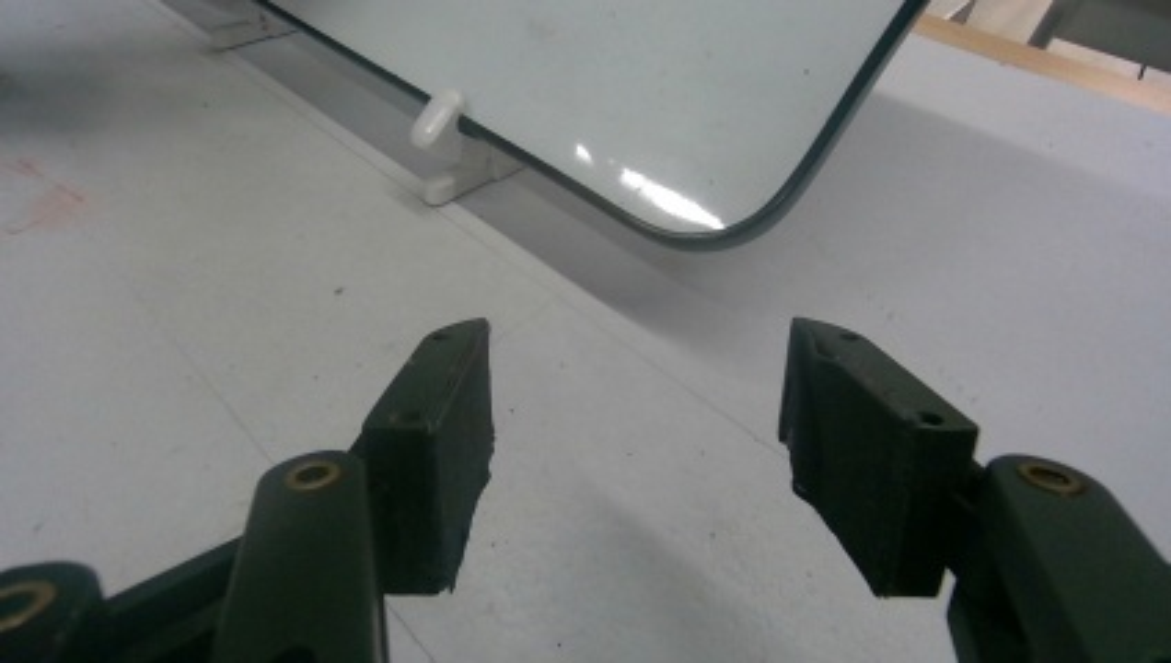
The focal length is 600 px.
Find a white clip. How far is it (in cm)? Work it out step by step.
Pixel: (481, 167)
Edge pixels: (434, 98), (474, 186)
Size in pixels = √((474 − 434)² + (186 − 98)²) = 97 px
Real size ≈ 3.5 cm
Distance = focal length × real size ÷ size in pixels = 600 × 3.5 ÷ 97 = 21.6 cm
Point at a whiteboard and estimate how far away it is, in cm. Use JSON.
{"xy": [678, 103], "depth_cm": 17.2}
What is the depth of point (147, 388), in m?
0.165
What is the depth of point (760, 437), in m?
0.164
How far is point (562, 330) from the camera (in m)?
0.186
